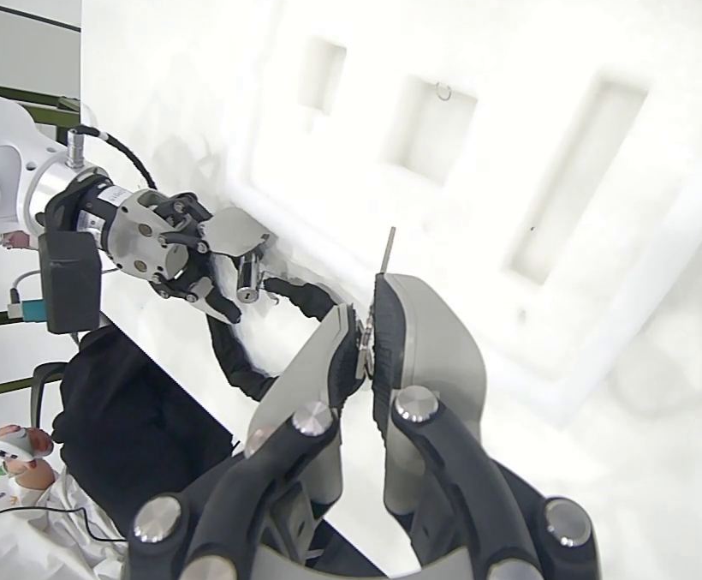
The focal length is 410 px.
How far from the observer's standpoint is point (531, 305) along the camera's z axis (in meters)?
0.199

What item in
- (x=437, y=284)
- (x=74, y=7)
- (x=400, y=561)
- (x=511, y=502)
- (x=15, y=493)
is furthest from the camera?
(x=74, y=7)

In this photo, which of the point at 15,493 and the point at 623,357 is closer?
the point at 623,357

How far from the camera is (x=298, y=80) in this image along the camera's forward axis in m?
0.289

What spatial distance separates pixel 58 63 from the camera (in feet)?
5.281

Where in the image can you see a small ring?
(445,92)

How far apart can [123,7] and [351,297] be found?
1.564ft

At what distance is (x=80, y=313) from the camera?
0.925ft

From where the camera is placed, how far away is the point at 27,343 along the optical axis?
3296mm

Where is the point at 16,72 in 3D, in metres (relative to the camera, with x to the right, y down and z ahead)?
(-1.245, -0.808, 1.531)

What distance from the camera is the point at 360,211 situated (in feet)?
0.875

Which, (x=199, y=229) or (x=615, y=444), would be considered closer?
(x=615, y=444)

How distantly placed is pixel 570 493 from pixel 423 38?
28.3 cm

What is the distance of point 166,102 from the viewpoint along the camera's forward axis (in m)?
0.466

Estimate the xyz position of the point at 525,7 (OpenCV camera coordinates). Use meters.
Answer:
(0.082, -0.134, 0.185)

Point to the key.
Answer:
(388,252)

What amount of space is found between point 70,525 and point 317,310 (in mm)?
794

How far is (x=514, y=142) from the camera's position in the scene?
20.0 cm

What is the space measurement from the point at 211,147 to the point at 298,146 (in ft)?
0.550
